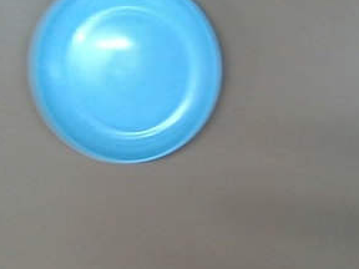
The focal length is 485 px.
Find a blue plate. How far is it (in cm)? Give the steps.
Location: (126, 68)
Edge pixels: (29, 68), (222, 68)
Size in the image = 222 - 29 = 193 px
True size ≈ 20.5 cm
Distance from the camera = focal length * true size / size in the image = 485 * 20.5 / 193 = 51.5 cm
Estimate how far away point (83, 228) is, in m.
0.57
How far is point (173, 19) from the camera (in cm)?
51.3
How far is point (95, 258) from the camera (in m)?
0.57
